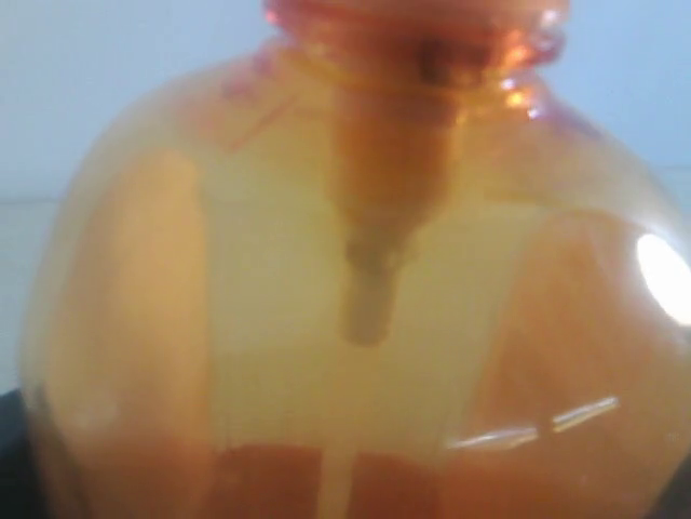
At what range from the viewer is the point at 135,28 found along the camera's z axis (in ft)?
1.303

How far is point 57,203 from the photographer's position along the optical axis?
17.62 inches

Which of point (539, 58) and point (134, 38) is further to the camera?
point (539, 58)

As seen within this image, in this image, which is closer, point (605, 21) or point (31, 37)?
point (31, 37)

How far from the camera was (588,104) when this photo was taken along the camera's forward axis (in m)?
0.558

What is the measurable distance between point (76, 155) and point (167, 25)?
0.129m

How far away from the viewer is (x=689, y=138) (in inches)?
24.85

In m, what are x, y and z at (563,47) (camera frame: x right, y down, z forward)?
(0.209, -0.179, 0.511)

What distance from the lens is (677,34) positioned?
21.37 inches

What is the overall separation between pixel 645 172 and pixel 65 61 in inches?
23.19

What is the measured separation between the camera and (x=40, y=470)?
65 mm

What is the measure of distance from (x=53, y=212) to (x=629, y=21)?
1.810ft

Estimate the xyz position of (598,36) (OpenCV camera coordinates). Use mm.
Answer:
(245, -191, 516)

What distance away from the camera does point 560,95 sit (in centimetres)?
54.1

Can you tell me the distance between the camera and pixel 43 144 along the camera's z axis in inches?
16.62

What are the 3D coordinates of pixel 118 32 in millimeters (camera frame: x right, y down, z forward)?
(-166, -149, 395)

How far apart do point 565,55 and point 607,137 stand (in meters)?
0.125

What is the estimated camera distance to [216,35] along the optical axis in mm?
417

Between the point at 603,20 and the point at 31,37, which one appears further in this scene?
the point at 603,20

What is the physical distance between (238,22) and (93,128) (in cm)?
14.2

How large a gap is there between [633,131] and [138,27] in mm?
516
